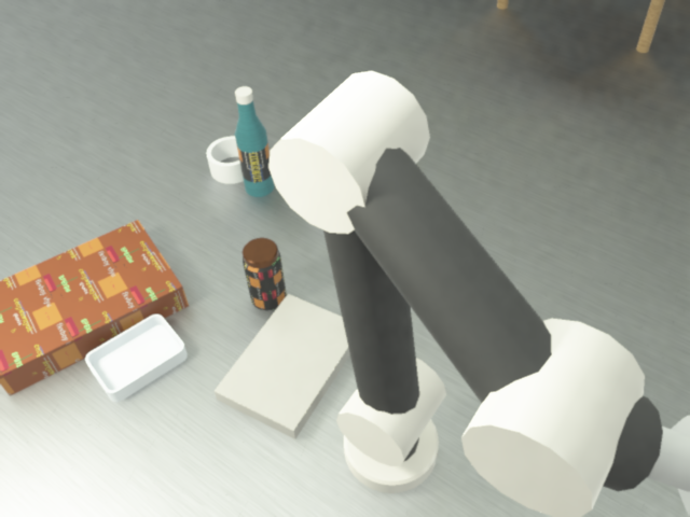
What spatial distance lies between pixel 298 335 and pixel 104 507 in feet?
1.249

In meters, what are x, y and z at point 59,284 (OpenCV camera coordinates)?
(-0.487, 0.045, 1.197)

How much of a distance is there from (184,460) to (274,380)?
0.575ft

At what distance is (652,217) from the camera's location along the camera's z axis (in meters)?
1.332

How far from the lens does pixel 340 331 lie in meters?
1.148

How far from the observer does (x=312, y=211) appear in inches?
25.47

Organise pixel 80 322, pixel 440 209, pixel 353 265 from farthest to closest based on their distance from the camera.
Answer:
pixel 80 322, pixel 353 265, pixel 440 209

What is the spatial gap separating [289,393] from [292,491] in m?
0.146

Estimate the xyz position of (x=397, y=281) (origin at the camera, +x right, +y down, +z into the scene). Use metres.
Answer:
(0.044, 0.020, 0.592)

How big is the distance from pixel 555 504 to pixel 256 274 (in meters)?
0.699

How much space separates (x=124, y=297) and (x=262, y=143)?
38.2 centimetres

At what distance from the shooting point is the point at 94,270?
121.5cm

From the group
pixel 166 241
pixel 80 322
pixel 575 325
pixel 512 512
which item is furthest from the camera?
pixel 166 241

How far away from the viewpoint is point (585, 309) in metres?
1.194

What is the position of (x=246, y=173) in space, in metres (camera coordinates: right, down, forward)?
(-0.192, -0.165, 1.367)

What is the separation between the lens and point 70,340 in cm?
111.9

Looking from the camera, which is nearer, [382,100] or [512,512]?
[382,100]

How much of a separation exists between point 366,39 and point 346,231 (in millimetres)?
1262

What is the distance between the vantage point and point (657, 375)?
1104 mm

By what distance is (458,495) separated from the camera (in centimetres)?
98.7

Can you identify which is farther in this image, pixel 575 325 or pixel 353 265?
pixel 353 265

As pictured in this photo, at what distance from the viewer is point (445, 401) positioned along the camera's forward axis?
1.087m
